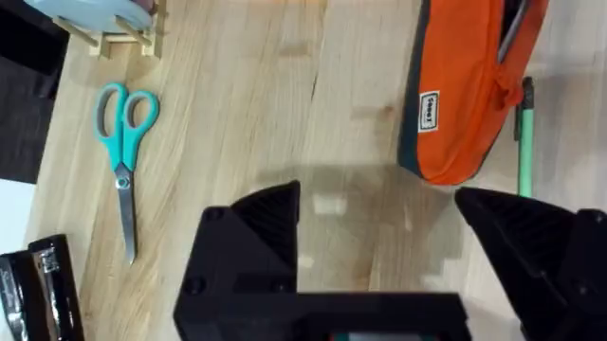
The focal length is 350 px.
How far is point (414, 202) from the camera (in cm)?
35.3
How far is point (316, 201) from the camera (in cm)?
36.8
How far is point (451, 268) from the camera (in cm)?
34.2
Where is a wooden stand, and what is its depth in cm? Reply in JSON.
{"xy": [146, 38], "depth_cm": 39.5}
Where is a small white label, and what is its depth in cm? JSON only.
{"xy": [429, 98], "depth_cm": 32.3}
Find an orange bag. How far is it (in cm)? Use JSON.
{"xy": [465, 89], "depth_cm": 29.3}
